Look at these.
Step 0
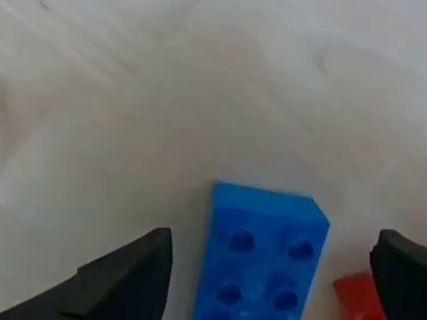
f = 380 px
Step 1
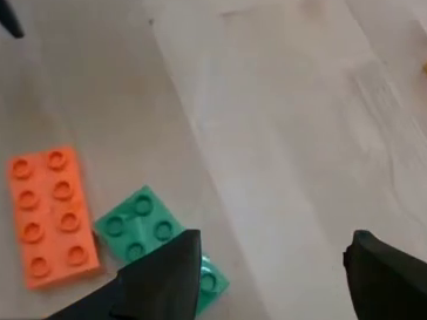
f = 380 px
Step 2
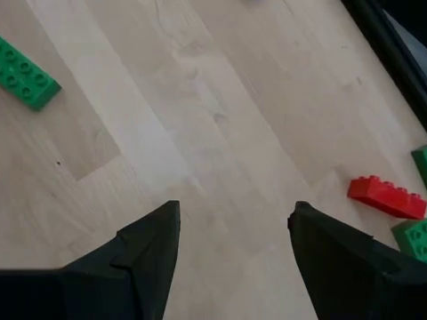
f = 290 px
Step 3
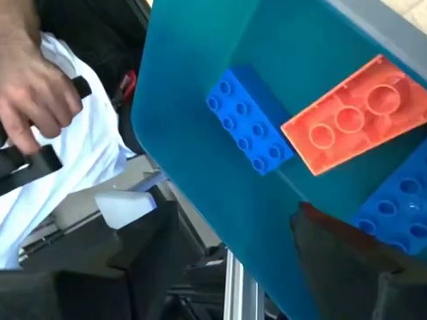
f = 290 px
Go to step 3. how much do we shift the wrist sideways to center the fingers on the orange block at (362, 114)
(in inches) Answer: Right: 2.3 in.
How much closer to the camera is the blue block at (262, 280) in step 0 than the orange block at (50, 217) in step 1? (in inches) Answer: 2.7 in.
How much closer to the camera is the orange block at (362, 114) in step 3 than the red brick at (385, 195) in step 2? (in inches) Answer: 5.7 in.
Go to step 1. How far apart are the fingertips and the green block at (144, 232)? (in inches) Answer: Roughly 3.5 in.
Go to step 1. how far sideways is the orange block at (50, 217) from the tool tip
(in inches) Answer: Left: 3.8 in.
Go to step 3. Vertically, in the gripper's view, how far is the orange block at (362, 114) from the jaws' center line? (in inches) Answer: Up: 1.2 in.
